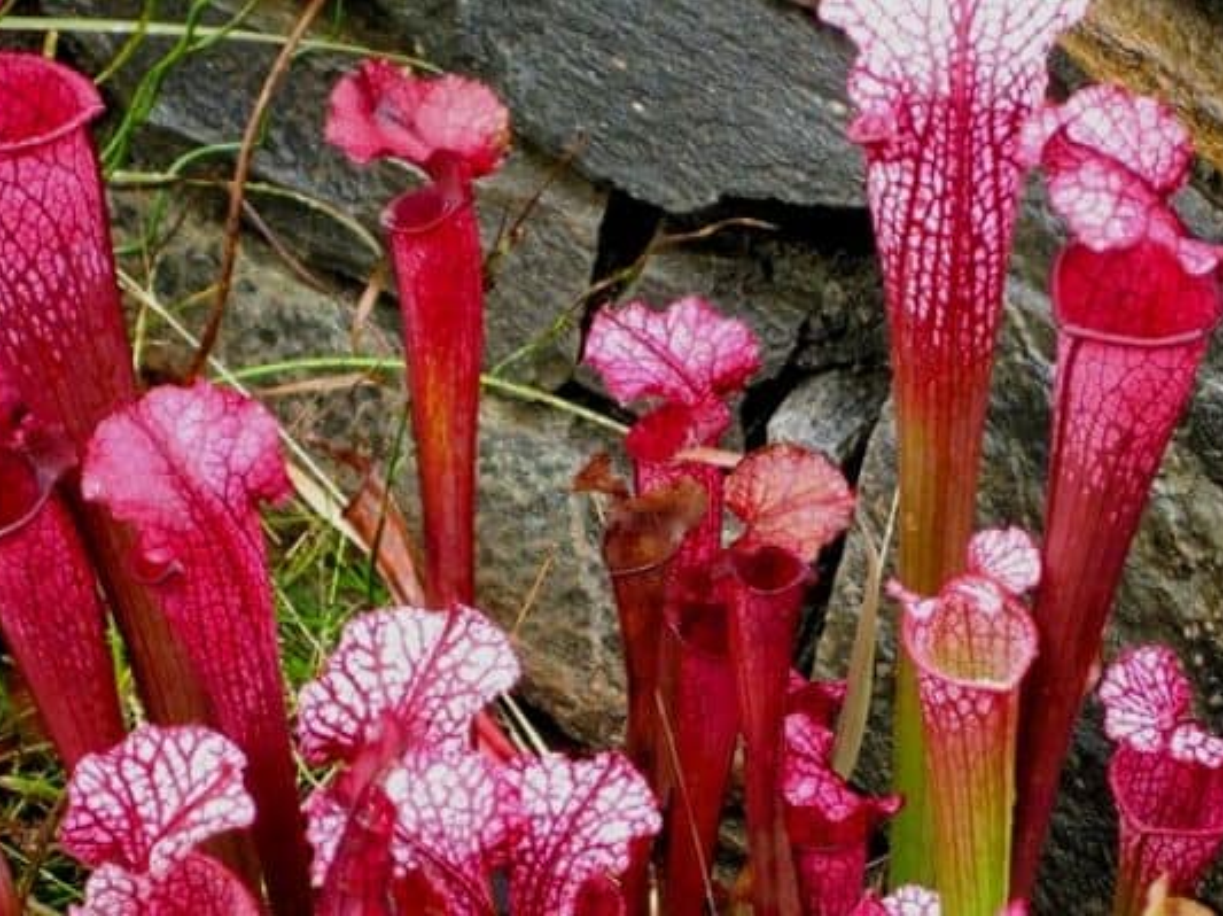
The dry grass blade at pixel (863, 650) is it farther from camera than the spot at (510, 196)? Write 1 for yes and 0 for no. 0
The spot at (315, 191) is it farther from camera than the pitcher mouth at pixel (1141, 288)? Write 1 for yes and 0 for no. 1
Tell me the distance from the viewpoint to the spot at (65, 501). 134.0 centimeters.
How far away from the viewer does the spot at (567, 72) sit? 185.8 centimeters.
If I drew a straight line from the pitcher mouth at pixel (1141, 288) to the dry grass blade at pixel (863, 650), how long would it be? 25.5 centimeters.
